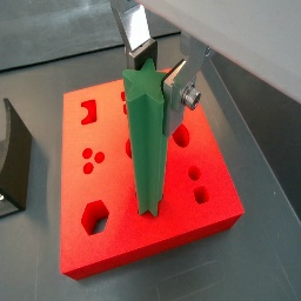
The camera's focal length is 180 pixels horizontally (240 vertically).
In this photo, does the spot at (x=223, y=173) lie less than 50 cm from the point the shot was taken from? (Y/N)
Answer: Y
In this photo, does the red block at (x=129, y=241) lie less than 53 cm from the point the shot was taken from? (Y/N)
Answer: Y
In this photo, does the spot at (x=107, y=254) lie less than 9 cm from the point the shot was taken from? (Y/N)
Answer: N
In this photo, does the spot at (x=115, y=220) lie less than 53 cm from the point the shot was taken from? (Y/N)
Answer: Y
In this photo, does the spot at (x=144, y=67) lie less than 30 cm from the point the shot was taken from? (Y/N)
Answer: Y
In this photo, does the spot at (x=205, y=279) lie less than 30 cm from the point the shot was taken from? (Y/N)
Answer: Y
